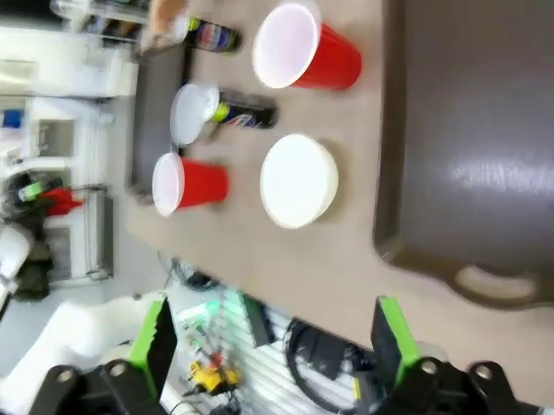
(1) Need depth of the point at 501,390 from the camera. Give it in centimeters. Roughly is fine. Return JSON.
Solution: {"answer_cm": 8}
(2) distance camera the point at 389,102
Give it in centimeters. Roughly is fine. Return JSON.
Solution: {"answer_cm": 38}
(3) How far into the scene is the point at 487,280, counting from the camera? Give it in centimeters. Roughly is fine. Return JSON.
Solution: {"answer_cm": 32}
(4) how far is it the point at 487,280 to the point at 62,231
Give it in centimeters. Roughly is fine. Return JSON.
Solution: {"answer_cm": 420}
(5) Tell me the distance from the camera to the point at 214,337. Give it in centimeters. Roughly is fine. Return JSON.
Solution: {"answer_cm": 93}
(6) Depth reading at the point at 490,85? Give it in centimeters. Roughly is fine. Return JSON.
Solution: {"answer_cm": 31}
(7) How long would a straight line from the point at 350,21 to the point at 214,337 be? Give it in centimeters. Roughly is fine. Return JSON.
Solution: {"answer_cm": 81}
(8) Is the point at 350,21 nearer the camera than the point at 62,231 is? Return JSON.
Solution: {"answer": true}
